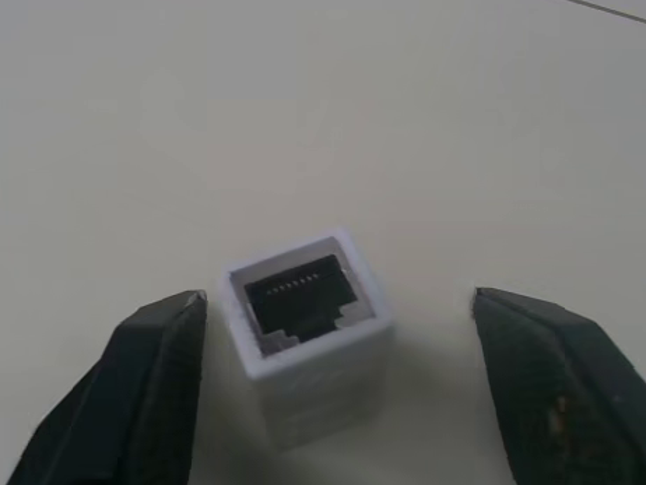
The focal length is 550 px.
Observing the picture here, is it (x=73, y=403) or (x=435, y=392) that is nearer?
(x=73, y=403)

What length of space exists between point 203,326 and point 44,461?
3.7cm

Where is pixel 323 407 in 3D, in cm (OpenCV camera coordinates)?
(0.0, 2.7, 8.9)

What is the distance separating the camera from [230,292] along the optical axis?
0.082m

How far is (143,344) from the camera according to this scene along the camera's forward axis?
0.072 meters

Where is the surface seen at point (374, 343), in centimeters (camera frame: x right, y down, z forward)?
(0.8, 1.5, 8.4)

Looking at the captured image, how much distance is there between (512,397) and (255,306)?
41 mm

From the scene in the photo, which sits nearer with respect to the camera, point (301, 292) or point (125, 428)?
point (125, 428)

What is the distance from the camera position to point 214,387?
0.097 metres

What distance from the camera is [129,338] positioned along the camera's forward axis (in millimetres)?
73

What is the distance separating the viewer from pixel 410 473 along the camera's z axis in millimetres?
91

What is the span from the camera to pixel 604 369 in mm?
68

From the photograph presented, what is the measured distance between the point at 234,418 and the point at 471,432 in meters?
0.041

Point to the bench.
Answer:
[59, 102]

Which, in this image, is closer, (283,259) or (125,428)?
(125,428)

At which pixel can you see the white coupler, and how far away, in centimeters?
[309, 326], 8.1 centimeters

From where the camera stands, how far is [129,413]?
2.43 inches

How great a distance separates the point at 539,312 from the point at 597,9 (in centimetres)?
11.6

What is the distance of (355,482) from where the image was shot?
91mm
